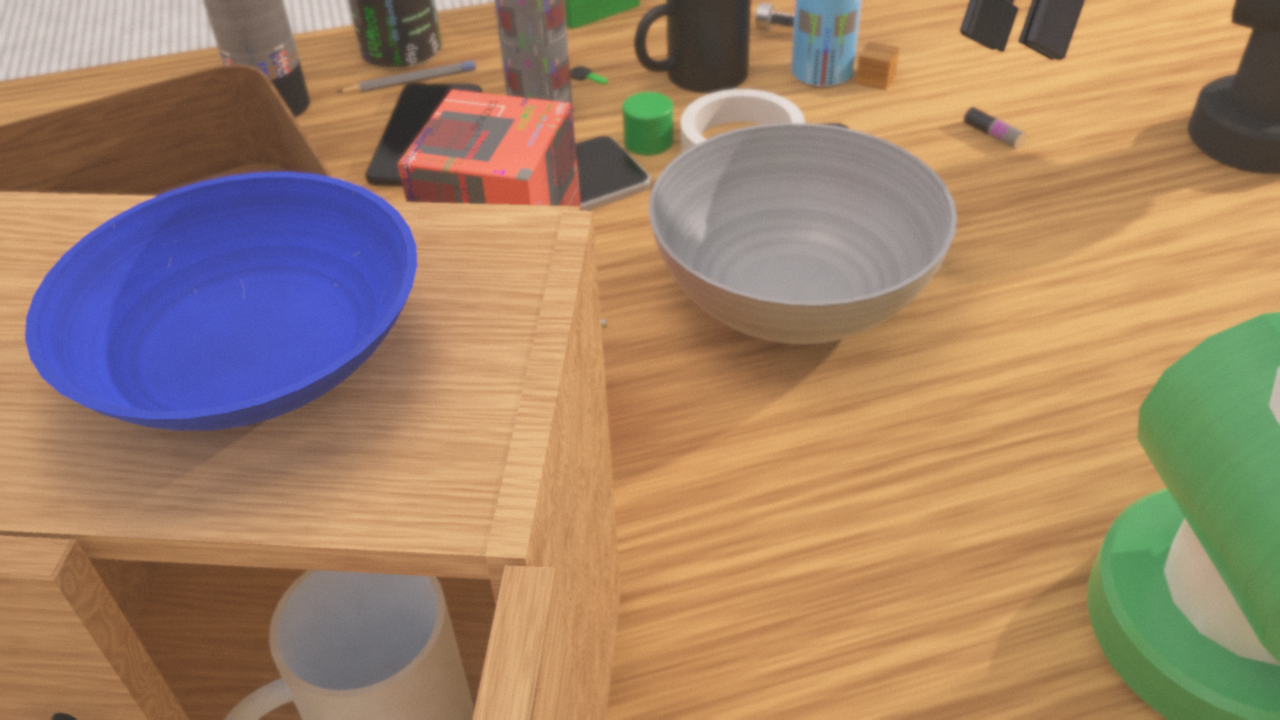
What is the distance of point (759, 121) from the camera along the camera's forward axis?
0.91 m

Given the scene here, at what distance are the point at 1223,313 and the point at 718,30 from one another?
0.43 m

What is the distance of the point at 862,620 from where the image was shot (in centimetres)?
57.0

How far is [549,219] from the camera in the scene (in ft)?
1.37

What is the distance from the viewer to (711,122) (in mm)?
904

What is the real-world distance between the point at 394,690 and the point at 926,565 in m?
0.29

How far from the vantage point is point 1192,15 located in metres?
1.02

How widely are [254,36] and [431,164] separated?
1.400 ft

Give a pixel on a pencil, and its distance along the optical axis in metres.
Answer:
[411,77], 0.967 metres

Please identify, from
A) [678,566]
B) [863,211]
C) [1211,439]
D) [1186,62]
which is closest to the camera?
[1211,439]

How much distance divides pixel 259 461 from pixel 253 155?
0.61 metres

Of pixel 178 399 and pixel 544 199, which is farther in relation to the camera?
pixel 544 199

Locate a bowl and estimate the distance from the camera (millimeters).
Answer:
[801, 229], 787 millimeters

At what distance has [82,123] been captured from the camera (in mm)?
800

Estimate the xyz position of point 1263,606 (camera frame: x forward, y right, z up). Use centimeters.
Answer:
(44.1, 24.6, -9.7)

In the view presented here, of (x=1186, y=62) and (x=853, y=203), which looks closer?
(x=853, y=203)

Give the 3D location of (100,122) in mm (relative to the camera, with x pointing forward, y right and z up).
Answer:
(806, -389, 171)

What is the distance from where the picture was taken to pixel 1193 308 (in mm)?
732

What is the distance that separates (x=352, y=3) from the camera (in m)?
0.95
